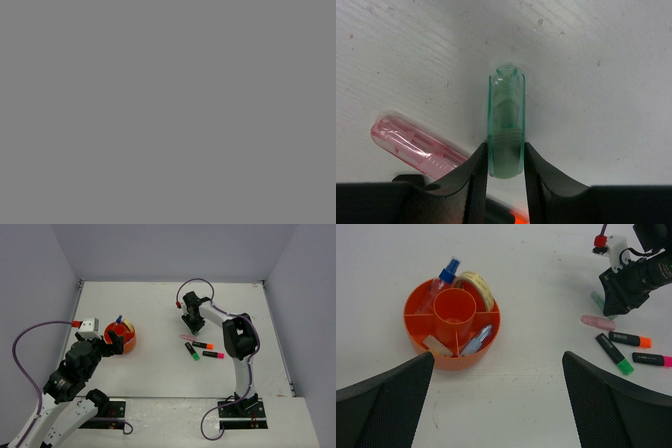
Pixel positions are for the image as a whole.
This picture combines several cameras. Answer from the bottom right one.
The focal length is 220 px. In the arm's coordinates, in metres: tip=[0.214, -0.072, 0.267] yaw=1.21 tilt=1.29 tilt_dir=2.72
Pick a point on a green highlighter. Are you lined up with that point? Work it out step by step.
Green highlighter: pixel (613, 353)
Where the gripper would land if it went straight down: (469, 405)
Error right in the picture ≈ 0.309 m
Error up in the picture ≈ 0.115 m
Picture right, in the arm's axes = (cos(yaw), sin(yaw)) = (cos(1.21), sin(1.21)) = (0.353, 0.936)
Picture up, in the arm's axes = (-sin(yaw), cos(yaw)) = (-0.936, 0.353)
Move = error right × picture right + error up × picture up = 0.309 × (0.353, 0.936) + 0.115 × (-0.936, 0.353) = (0.001, 0.330) m
Goal = tip + move = (0.214, -0.072) + (0.001, 0.330) = (0.215, 0.258) m
Length of the move = √(0.001² + 0.330²) = 0.330 m
Lined up (within 0.02 m)? 0.330 ≥ 0.02, so no
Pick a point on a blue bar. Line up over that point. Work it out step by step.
Blue bar: pixel (478, 339)
Where the gripper would land if it went straight down: (469, 405)
Error right in the picture ≈ 0.002 m
Error up in the picture ≈ 0.102 m
Picture right, in the arm's axes = (cos(yaw), sin(yaw)) = (cos(1.21), sin(1.21)) = (0.353, 0.936)
Picture up, in the arm's axes = (-sin(yaw), cos(yaw)) = (-0.936, 0.353)
Move = error right × picture right + error up × picture up = 0.002 × (0.353, 0.936) + 0.102 × (-0.936, 0.353) = (-0.095, 0.038) m
Goal = tip + move = (0.214, -0.072) + (-0.095, 0.038) = (0.119, -0.034) m
Length of the move = √((-0.095)² + 0.038²) = 0.102 m
Lined up before moving (within 0.02 m)? 0.102 ≥ 0.02, so no
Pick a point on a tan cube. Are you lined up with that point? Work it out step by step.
Tan cube: pixel (436, 345)
Where the gripper would land if it went straight down: (469, 405)
Error right in the picture ≈ -0.065 m
Error up in the picture ≈ 0.091 m
Picture right, in the arm's axes = (cos(yaw), sin(yaw)) = (cos(1.21), sin(1.21)) = (0.353, 0.936)
Picture up, in the arm's axes = (-sin(yaw), cos(yaw)) = (-0.936, 0.353)
Move = error right × picture right + error up × picture up = -0.065 × (0.353, 0.936) + 0.091 × (-0.936, 0.353) = (-0.108, -0.029) m
Goal = tip + move = (0.214, -0.072) + (-0.108, -0.029) = (0.106, -0.101) m
Length of the move = √((-0.108)² + (-0.029)²) = 0.112 m
Lined up (within 0.02 m)? 0.112 ≥ 0.02, so no
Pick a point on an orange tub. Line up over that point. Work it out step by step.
Orange tub: pixel (451, 358)
Where the gripper would land if it went straight down: (469, 405)
Error right in the picture ≈ -0.037 m
Error up in the picture ≈ 0.055 m
Picture right, in the arm's axes = (cos(yaw), sin(yaw)) = (cos(1.21), sin(1.21)) = (0.353, 0.936)
Picture up, in the arm's axes = (-sin(yaw), cos(yaw)) = (-0.936, 0.353)
Move = error right × picture right + error up × picture up = -0.037 × (0.353, 0.936) + 0.055 × (-0.936, 0.353) = (-0.065, -0.015) m
Goal = tip + move = (0.214, -0.072) + (-0.065, -0.015) = (0.149, -0.087) m
Length of the move = √((-0.065)² + (-0.015)²) = 0.067 m
Lined up before moving (within 0.02 m)? 0.067 ≥ 0.02, so no
